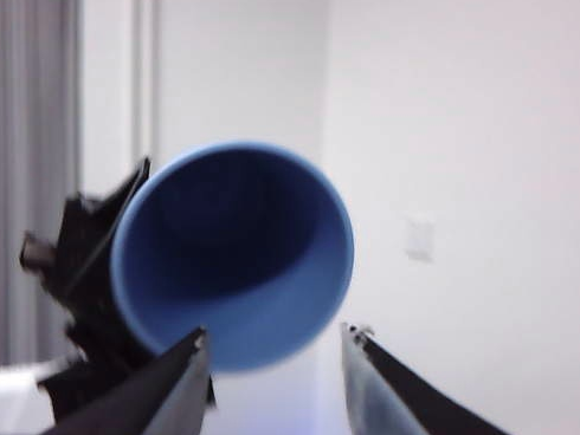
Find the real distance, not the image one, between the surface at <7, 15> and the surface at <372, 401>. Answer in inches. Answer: 61.1in.
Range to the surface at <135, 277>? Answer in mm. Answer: 181mm.
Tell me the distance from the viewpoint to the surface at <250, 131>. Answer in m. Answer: 1.443m.
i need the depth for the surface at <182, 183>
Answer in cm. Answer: 23.4cm.
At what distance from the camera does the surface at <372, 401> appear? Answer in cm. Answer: 10.6cm.
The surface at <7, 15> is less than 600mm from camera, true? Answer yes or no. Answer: No.
